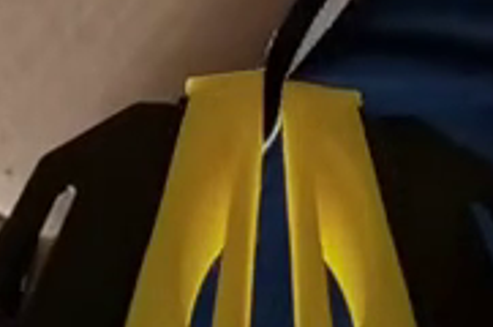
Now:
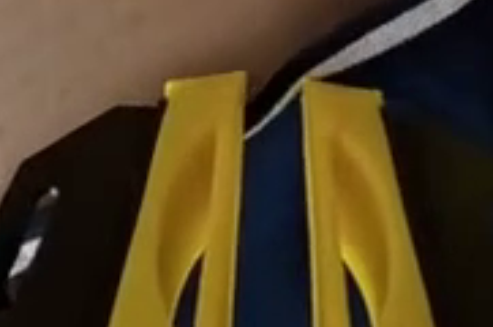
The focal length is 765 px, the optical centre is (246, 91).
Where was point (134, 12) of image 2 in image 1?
[84, 26]
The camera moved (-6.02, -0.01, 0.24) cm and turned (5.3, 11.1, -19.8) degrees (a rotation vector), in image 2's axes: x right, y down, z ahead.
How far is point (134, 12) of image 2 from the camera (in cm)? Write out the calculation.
In image 1: (84, 26)
Lens distortion: small
With the camera's turn undone = (84, 26) rotated by (-5.3, -11.1, 19.8) degrees = (-53, 14)
Shift in x = -53 - 134 = -187 px
Pixels from centre = -53 - 246 = -299 px
Depth = (focal length * move right - pixels from centre * move ahead) / shift = (765 * (-6.02) - (-299) * 0.24) / (-187) = (-4605.3 - (-71.76)) / (-187) = -4533.54 / (-187) = 24.2 cm
